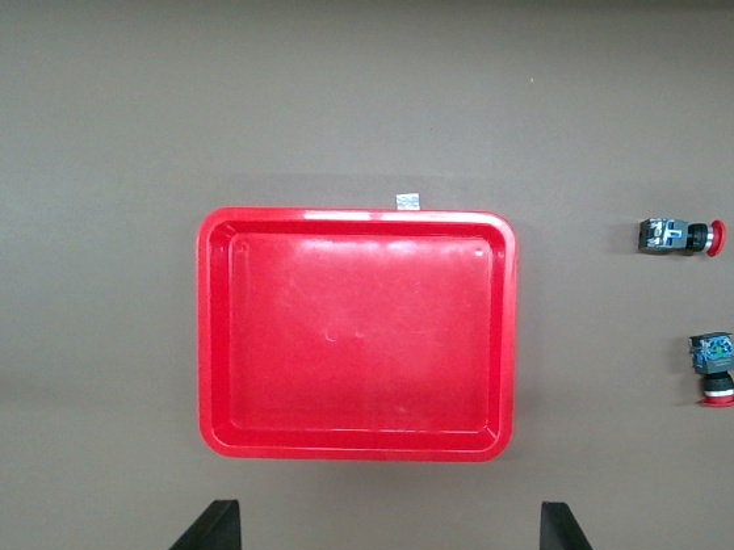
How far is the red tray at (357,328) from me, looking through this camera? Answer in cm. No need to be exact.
The depth is 56 centimetres.

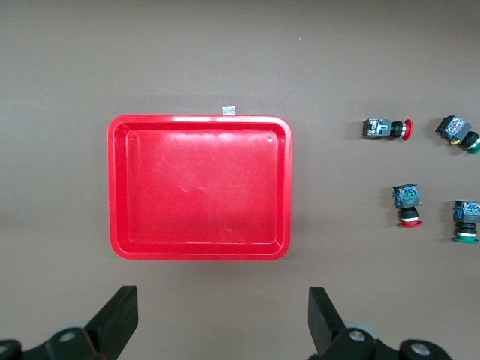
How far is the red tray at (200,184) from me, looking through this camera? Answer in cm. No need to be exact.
The depth is 55 centimetres.

